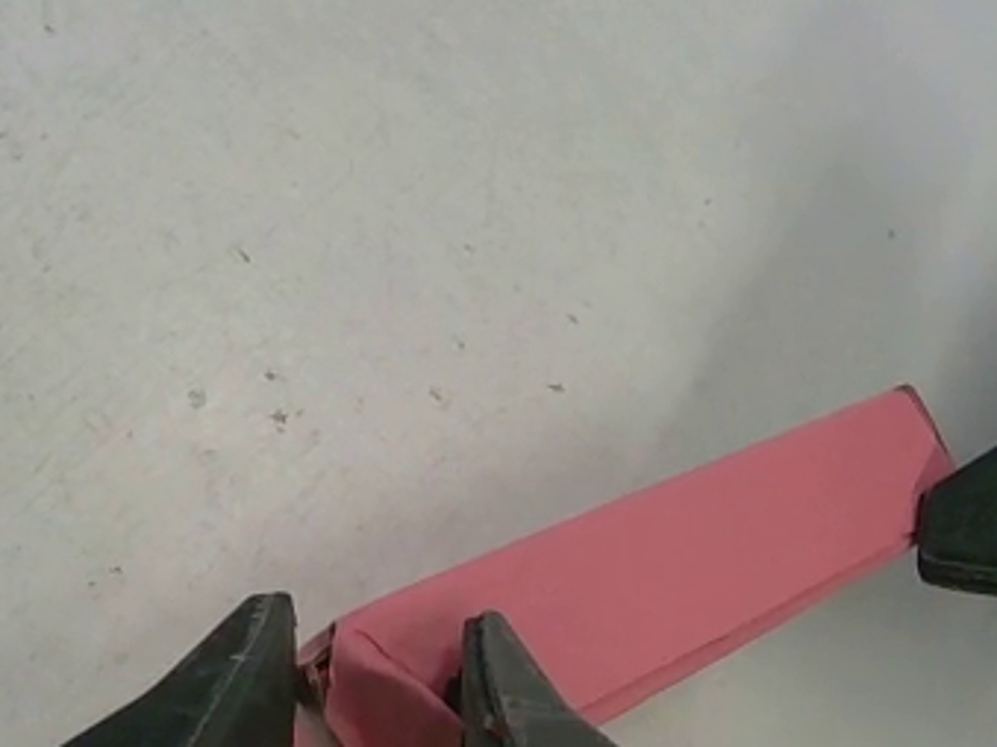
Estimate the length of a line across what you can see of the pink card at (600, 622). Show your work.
Actual size ≈ 2.6 cm
Endpoints: (547, 528), (642, 697)
Size in the image = √((642 − 547)² + (697 − 528)²) = 194 px
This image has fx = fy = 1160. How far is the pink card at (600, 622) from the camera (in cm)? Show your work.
Depth = focal length × actual size / size in the image = 1160 × 2.6 / 194 = 15.5 cm
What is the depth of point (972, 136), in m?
0.38
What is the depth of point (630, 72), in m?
0.33
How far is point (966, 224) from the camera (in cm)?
36.5
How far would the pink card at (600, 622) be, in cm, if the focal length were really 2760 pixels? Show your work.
Depth = focal length × actual size / size in the image = 2760 × 2.6 / 194 = 37.0 cm
